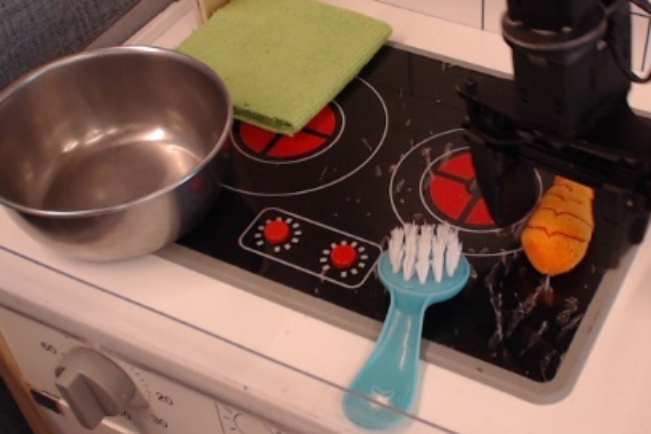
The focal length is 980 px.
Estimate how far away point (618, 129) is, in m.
0.388
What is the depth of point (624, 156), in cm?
39.1
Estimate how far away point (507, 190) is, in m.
0.440
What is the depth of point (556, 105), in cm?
38.2
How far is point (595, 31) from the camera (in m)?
0.363
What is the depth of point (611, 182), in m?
0.386
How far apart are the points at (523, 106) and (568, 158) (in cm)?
3.0
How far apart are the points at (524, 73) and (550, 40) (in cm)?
2.7
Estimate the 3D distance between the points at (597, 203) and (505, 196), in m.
0.059
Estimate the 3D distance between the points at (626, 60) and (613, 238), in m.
0.073
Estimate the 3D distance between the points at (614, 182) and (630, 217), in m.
0.018
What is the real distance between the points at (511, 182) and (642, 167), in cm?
7.3
